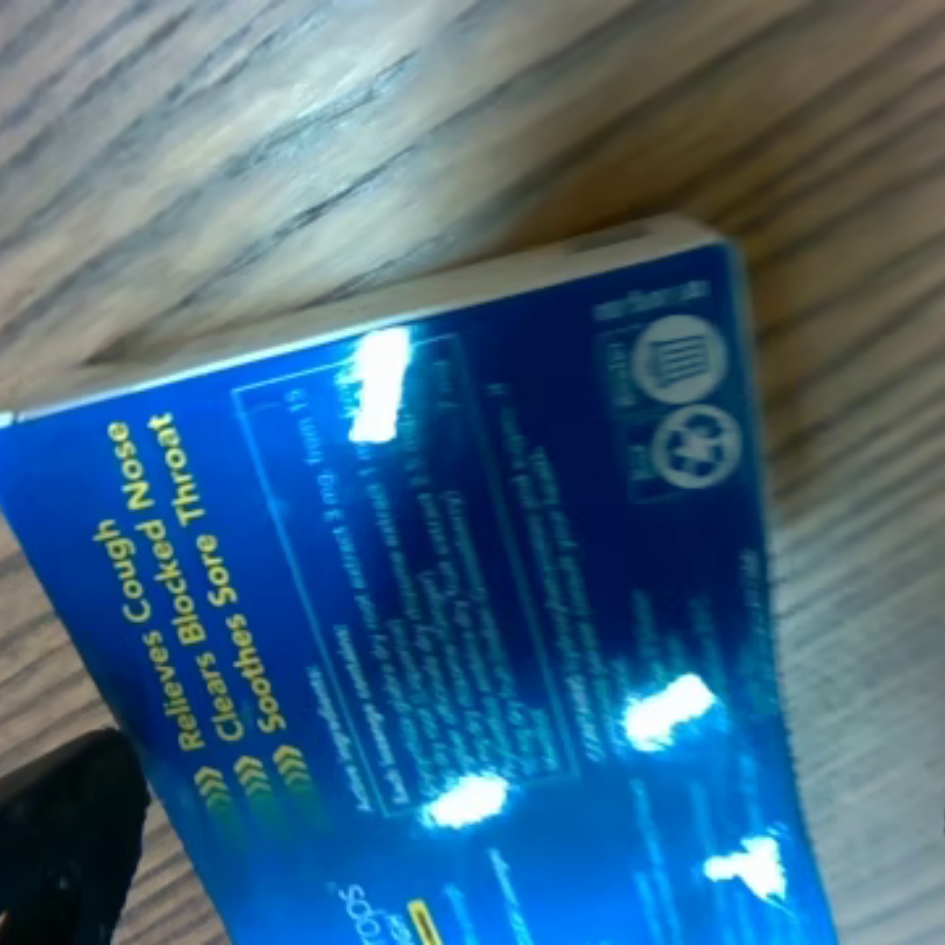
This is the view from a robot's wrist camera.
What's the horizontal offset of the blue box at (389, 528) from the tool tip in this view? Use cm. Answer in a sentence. The left/right displacement of the blue box at (389, 528) relative to the tool tip is 1.5 cm left.
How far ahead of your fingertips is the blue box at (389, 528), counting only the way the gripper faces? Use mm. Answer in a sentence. The blue box at (389, 528) lies ahead of the gripper tips, along the gripper axis, by 8 mm.
